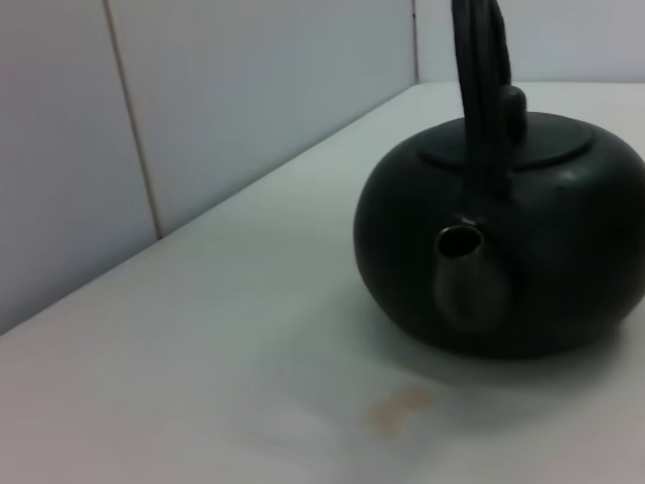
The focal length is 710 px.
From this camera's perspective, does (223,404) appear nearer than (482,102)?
No

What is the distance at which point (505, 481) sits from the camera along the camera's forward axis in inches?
9.79

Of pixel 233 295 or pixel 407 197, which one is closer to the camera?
pixel 407 197

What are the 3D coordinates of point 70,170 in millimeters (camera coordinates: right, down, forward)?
(-146, -41, 410)

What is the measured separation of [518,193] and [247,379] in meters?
0.143

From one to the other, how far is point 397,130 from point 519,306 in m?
0.373

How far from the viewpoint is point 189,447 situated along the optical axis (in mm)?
283

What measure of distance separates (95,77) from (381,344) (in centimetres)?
22.9

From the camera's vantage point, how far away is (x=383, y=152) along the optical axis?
0.581 meters

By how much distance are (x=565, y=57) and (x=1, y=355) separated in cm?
55.7

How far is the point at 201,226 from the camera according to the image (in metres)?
0.483

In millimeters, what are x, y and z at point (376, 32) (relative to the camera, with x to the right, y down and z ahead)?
(50, -197, 671)

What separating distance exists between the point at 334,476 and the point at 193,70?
0.309m

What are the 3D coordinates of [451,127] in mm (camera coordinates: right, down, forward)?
(58, -52, 324)

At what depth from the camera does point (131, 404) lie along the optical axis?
313mm

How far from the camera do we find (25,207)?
1.278 feet

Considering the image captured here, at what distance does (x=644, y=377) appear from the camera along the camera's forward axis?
0.953 feet

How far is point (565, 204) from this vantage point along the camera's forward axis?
0.893 ft

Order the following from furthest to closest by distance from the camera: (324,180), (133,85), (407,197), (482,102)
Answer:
(324,180), (133,85), (407,197), (482,102)

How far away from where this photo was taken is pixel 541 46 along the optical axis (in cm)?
68.9

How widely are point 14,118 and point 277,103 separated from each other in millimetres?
228

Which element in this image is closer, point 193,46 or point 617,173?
point 617,173

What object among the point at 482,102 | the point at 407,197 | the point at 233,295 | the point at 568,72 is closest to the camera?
the point at 482,102
